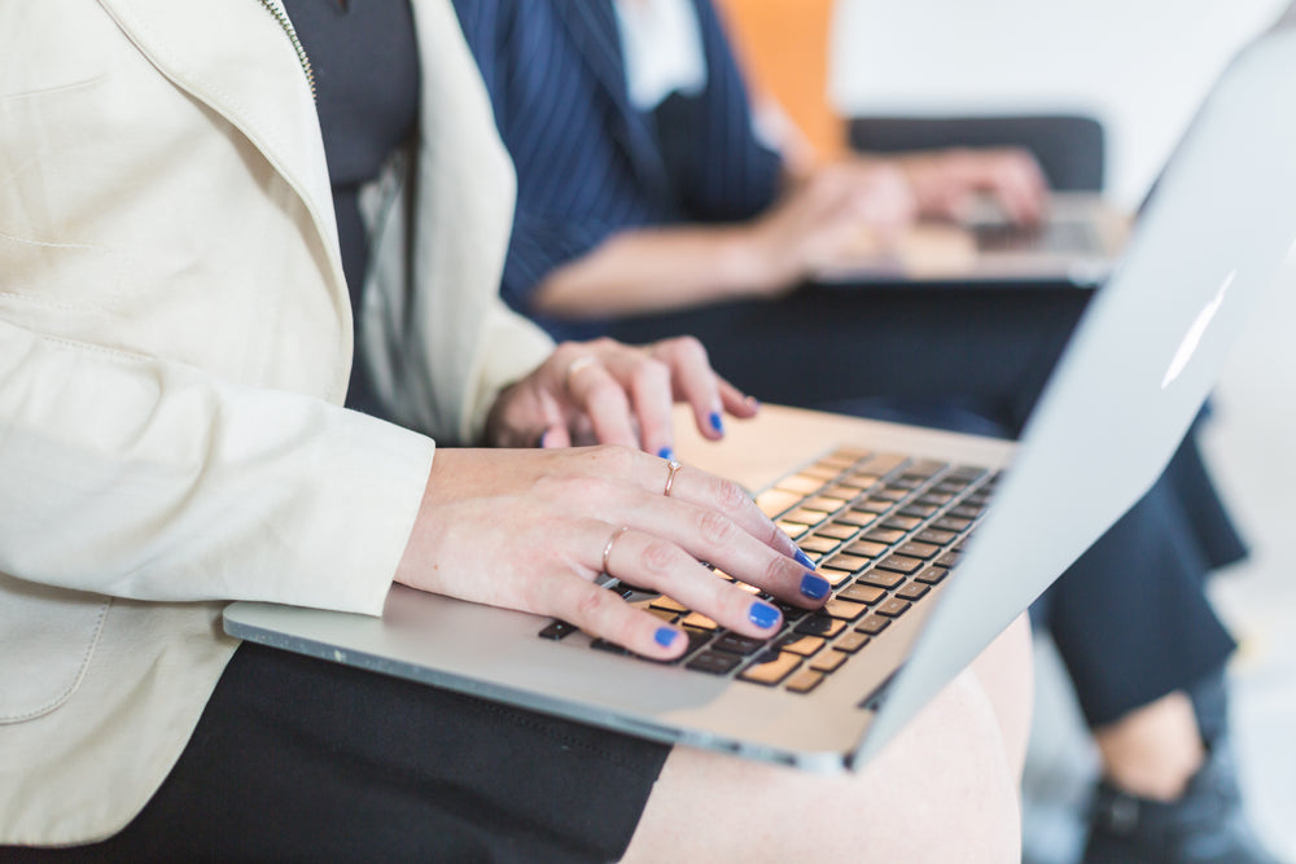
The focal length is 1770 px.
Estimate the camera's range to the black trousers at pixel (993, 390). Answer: 119.5 centimeters.
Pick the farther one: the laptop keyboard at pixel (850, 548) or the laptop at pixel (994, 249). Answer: The laptop.
